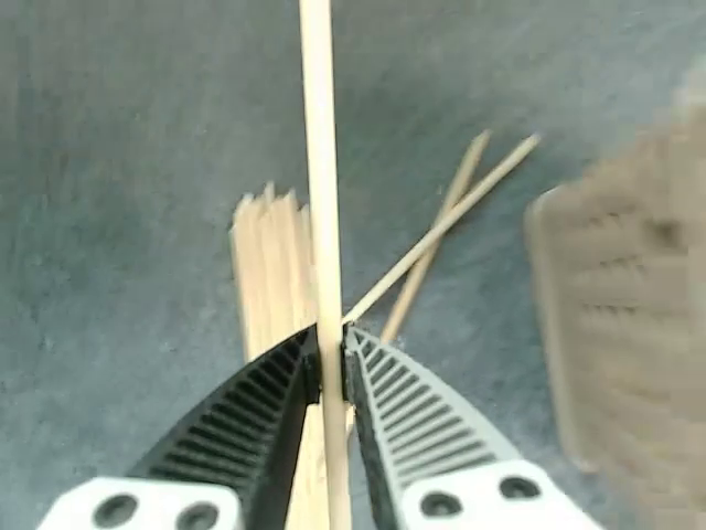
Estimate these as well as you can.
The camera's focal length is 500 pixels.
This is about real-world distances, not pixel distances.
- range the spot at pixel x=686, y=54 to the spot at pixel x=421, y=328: 19.6cm
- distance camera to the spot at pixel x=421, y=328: 26.8cm
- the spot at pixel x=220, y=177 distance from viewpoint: 28.8cm
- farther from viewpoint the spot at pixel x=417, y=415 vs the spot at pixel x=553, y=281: The spot at pixel x=553, y=281
